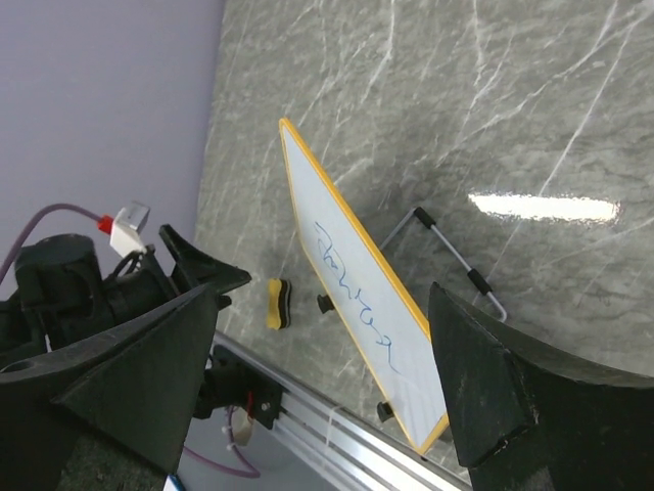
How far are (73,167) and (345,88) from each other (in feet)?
1.691

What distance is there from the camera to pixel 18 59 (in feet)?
2.101

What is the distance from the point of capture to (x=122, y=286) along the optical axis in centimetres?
44.4

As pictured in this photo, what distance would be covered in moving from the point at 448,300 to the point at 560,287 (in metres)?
0.265

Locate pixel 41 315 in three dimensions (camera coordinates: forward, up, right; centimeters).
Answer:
(38.5, -7.0, -28.5)

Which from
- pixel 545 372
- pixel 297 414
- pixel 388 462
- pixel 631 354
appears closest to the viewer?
pixel 545 372

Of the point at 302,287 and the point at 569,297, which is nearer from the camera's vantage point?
the point at 569,297

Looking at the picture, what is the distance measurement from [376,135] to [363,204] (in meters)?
0.086

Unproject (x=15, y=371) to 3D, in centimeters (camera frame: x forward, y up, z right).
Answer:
(7.1, -2.3, -5.7)

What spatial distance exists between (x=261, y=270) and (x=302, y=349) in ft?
0.514

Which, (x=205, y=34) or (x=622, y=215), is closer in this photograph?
(x=622, y=215)

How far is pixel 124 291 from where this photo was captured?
44.3 cm

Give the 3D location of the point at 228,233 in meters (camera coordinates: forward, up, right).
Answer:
(0.739, 0.018, -0.196)

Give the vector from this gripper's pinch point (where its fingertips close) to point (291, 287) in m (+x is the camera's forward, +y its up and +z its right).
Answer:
(0.444, -0.047, -0.059)

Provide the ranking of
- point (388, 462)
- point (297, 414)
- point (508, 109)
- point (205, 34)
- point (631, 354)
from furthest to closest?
point (205, 34), point (297, 414), point (388, 462), point (508, 109), point (631, 354)

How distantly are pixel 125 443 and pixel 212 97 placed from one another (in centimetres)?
86.4

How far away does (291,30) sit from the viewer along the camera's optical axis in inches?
25.29

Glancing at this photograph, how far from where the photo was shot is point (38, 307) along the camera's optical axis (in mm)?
376

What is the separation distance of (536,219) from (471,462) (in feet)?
0.991

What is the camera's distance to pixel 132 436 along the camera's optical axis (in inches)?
3.50

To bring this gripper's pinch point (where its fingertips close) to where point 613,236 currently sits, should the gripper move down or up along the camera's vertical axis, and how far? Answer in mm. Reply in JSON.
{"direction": "up", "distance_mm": 24}

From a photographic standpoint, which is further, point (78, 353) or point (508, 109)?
point (508, 109)

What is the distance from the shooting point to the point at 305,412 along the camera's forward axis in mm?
551

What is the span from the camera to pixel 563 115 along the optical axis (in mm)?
344

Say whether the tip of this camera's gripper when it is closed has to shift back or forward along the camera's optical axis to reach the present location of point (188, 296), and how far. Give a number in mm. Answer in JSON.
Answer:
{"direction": "back", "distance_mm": 20}

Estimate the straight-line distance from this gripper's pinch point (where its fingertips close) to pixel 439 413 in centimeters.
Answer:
18.8

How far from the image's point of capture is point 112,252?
0.766 meters
